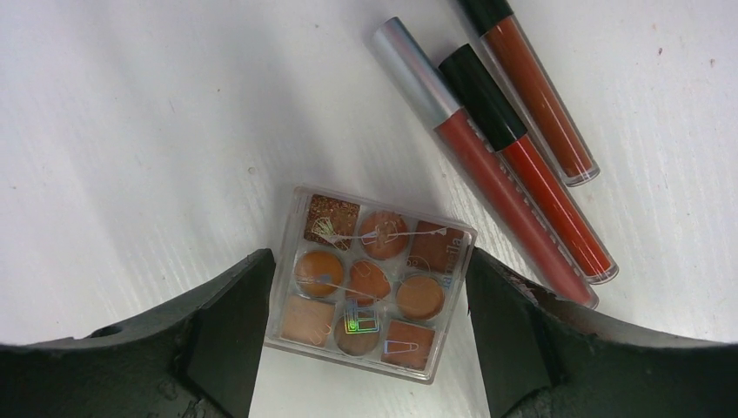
What's the lateral misalignment of the glitter eyeshadow palette relative to the jaws? -> That's 0.2 cm right.
How far is the glitter eyeshadow palette from where the picture was taken? -> It's roughly 14.6 cm from the lens.
